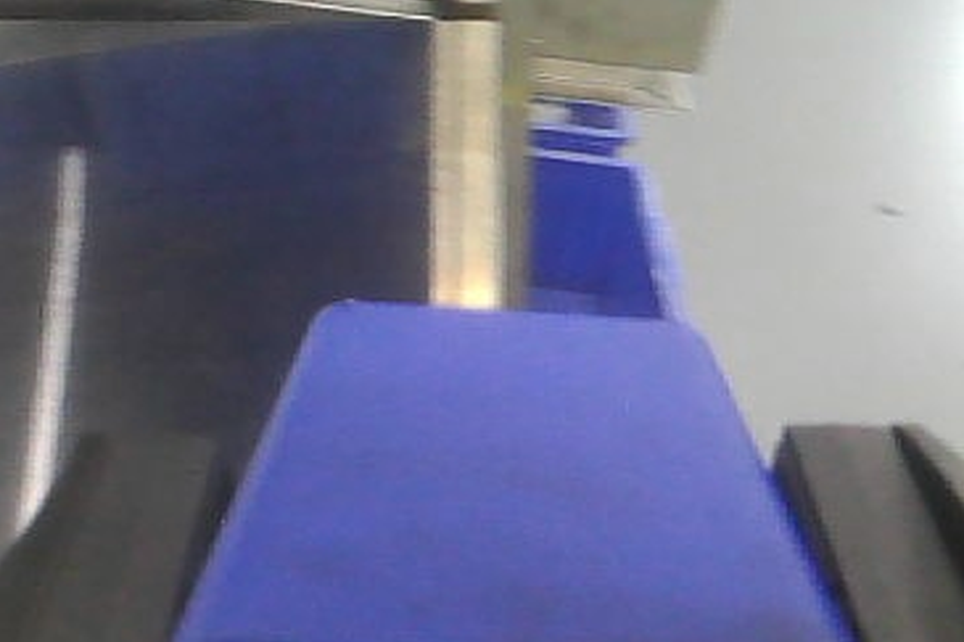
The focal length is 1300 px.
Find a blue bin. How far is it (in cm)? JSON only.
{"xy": [511, 601], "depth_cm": 7.9}
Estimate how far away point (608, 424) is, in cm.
10.2
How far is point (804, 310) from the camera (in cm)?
193.5
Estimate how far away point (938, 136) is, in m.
2.366
